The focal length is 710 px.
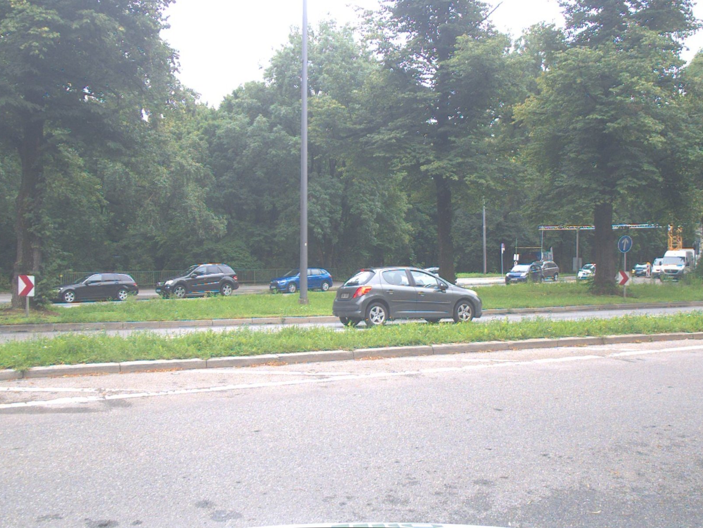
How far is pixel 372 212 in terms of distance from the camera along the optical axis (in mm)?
51370

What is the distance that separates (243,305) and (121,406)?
14015mm

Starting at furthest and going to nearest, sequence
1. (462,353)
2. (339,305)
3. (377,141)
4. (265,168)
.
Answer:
1. (265,168)
2. (377,141)
3. (339,305)
4. (462,353)

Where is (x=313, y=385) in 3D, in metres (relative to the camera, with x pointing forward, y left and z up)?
(8.75, 0.47, -1.42)

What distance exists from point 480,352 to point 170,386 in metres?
5.42

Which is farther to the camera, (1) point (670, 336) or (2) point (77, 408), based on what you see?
(1) point (670, 336)

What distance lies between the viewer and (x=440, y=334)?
39.6 feet

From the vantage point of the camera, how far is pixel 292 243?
55968 mm

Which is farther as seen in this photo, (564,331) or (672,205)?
(672,205)

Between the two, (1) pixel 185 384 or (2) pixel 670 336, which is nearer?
(1) pixel 185 384

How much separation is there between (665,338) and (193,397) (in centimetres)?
956

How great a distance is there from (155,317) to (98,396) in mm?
11230

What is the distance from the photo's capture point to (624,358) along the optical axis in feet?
36.6

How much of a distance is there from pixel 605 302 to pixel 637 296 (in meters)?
3.95

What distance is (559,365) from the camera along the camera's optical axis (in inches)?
409

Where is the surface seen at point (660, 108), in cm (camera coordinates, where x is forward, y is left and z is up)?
(2662, -1158, 557)

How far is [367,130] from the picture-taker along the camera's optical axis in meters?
28.9

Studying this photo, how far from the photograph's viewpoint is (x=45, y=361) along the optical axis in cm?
946

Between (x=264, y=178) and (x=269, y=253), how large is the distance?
8.42 m

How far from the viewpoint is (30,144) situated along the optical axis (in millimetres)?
18785

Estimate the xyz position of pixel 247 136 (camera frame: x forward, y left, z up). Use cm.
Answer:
(5236, 768, 900)

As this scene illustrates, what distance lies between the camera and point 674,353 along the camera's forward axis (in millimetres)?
11772

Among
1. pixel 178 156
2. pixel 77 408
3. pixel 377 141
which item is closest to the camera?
pixel 77 408
